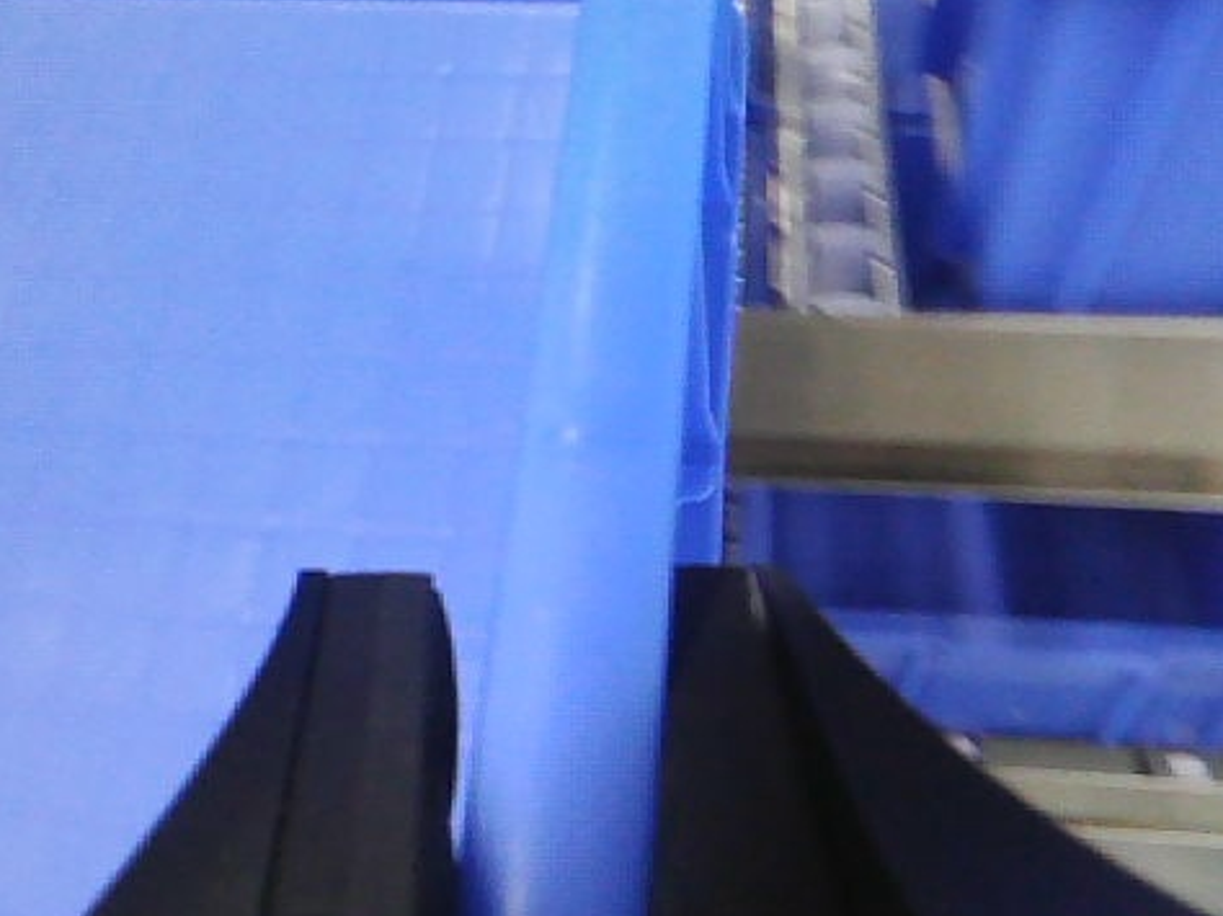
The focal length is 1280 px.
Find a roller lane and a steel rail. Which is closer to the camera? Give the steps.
Roller lane: at (826, 65), depth ≈ 50.8 cm
Steel rail: at (1048, 411), depth ≈ 42.0 cm
Compare the depths: 42.0 < 50.8
Closer: steel rail
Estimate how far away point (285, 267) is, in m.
0.316
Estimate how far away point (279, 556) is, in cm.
28.2
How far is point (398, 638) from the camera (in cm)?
9.5
